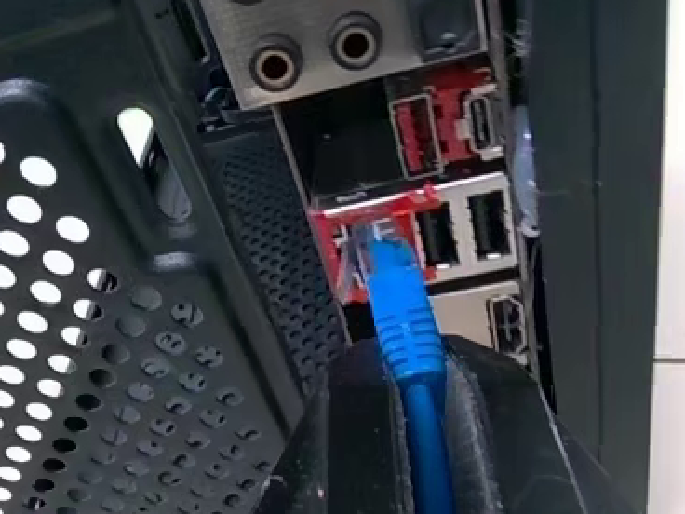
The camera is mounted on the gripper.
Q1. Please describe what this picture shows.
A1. A dark gripper holds a blue cable by its connector at a panel of ports on what appears to be a computer case, with perforated black metal to the left.

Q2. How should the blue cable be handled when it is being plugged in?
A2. It should be gripped by its connector and pushed in straight, without bending or forcing it.

Q3. Where along the depth axis is the red-framed port near (360, 235), counting from the camera (cm)? Round it.
A3. 12 cm.

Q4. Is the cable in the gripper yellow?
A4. No, the cable in the gripper is blue.

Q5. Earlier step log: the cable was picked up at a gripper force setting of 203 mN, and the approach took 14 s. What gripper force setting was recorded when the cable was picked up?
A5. The recorded gripper force setting was 203 mN.

Q6. The surface at (170, 32) or the surface at (224, 304): which one is farther away from the camera?
A6. The surface at (224, 304).

